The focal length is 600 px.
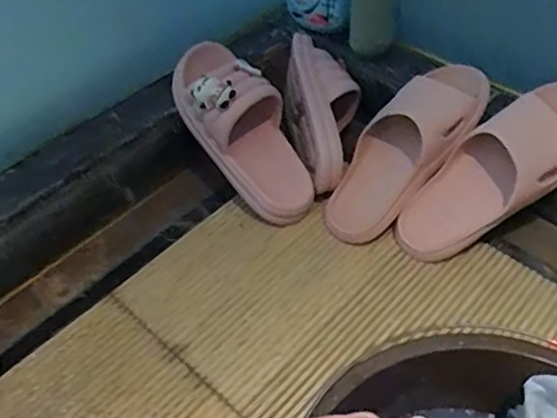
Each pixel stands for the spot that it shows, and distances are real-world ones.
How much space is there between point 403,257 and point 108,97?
0.395m

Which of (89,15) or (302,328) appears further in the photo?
(302,328)

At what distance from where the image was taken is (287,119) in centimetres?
81.2

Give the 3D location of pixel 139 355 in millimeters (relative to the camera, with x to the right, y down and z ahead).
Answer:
(-146, 155, 626)

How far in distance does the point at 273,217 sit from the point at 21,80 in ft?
1.046

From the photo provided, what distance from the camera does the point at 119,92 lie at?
0.711 metres

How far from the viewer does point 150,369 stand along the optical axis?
61.6 centimetres

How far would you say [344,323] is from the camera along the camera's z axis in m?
0.650

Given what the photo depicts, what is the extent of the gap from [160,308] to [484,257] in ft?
1.232

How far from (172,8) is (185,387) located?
1.386 ft

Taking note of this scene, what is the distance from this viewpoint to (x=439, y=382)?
461mm

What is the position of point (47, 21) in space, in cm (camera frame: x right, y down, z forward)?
(-20.6, -16.7, 53.2)

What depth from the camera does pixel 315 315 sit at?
0.656 metres

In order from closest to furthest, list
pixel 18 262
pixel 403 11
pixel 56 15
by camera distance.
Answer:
pixel 56 15 → pixel 18 262 → pixel 403 11

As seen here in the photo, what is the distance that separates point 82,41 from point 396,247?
1.349 feet

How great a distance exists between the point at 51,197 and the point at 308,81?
347mm

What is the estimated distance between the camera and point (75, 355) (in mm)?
625

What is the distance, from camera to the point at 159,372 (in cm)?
61.5

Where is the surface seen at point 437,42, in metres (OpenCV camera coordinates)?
(0.207, -0.216, 0.774)

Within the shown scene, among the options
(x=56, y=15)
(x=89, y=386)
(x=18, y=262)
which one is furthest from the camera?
(x=18, y=262)

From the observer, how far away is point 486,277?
2.220ft

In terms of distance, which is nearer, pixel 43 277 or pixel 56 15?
pixel 56 15

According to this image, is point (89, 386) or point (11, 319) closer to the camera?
point (89, 386)
